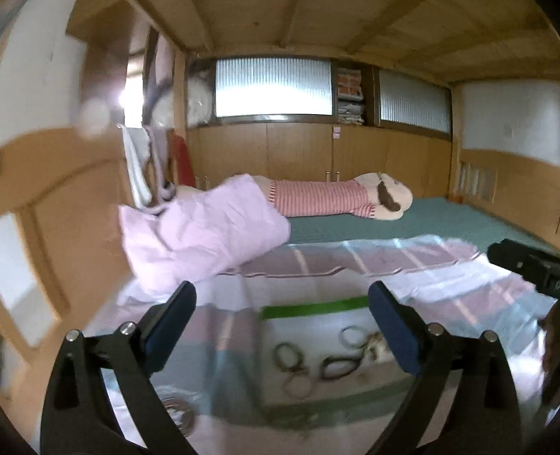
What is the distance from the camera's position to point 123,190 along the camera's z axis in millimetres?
557

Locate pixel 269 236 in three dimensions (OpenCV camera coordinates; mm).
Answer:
(-34, 29, 723)

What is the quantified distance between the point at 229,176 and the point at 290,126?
0.450 meters

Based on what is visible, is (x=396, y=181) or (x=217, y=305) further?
(x=396, y=181)

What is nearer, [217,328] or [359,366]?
[359,366]

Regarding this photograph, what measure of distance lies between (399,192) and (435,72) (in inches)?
38.35

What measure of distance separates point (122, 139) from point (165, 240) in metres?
0.338

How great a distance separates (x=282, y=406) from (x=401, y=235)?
2.617 feet

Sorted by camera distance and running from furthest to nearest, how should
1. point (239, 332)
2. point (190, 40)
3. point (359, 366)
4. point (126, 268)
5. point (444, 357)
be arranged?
point (190, 40)
point (126, 268)
point (239, 332)
point (359, 366)
point (444, 357)

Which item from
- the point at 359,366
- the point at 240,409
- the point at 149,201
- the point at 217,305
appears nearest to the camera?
the point at 240,409

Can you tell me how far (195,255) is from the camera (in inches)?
22.23

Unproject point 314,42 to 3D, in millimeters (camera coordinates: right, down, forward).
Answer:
(191, -1012, 906)

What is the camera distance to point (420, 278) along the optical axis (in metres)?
0.551

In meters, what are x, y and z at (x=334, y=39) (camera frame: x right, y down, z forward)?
(0.291, -0.995, 0.846)

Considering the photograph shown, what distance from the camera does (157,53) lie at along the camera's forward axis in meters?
0.853

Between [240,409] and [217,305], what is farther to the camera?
[217,305]

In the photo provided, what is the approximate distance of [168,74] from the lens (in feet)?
2.974

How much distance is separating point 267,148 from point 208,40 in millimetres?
702

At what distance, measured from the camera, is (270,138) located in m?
1.175

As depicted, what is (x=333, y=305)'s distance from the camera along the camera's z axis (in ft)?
1.351

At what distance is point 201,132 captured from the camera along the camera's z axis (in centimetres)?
111.7

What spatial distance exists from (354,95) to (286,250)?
1282mm

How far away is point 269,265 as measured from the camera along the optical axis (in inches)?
26.35
